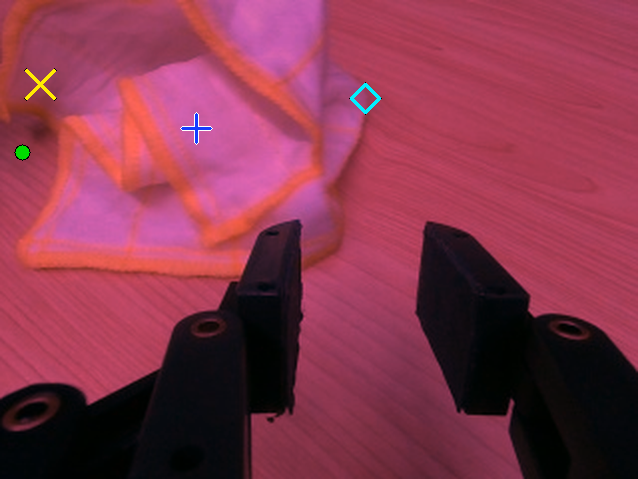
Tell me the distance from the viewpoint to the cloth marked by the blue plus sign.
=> 17.9 cm
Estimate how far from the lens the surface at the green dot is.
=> 22.3 cm
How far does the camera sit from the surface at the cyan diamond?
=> 22.7 cm
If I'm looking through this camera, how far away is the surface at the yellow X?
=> 20.5 cm
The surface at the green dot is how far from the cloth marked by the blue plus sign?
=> 11.2 cm
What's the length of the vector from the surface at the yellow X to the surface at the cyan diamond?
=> 15.9 cm
